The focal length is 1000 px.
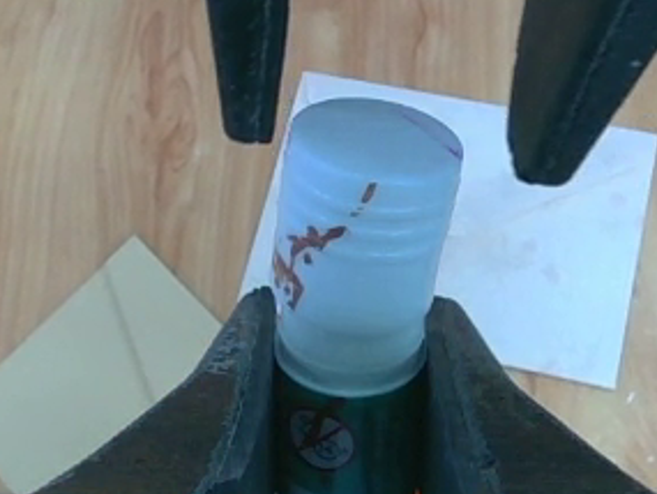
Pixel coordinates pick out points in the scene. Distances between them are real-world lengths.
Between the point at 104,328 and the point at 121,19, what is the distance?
0.498ft

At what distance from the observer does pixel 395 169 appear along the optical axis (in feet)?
0.336

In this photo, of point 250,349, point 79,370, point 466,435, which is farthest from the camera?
point 79,370

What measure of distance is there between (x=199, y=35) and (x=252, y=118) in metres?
0.375

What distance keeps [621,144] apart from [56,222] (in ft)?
0.835

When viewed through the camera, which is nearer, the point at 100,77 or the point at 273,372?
the point at 273,372

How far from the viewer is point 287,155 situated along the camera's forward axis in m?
0.106

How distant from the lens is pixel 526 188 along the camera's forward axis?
427 mm

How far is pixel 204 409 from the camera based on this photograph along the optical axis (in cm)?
10.0

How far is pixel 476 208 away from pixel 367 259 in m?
0.328

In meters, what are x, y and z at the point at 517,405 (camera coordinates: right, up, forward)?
(0.019, -0.016, 0.102)

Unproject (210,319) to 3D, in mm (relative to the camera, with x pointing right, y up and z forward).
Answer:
(-50, -31, 433)

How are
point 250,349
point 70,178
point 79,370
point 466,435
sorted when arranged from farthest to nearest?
1. point 70,178
2. point 79,370
3. point 250,349
4. point 466,435

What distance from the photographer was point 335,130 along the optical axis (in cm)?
10.6

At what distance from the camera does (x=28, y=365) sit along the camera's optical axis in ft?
1.441

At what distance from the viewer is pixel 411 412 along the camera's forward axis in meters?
0.122

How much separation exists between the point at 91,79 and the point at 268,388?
390 millimetres

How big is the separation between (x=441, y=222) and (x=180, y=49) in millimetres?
386

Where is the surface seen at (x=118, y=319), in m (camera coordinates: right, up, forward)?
(-0.091, -0.031, 0.439)

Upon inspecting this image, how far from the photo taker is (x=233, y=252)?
1.447 feet

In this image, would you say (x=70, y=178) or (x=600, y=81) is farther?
(x=70, y=178)

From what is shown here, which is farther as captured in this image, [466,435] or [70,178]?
[70,178]

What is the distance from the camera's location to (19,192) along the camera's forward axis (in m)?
0.464
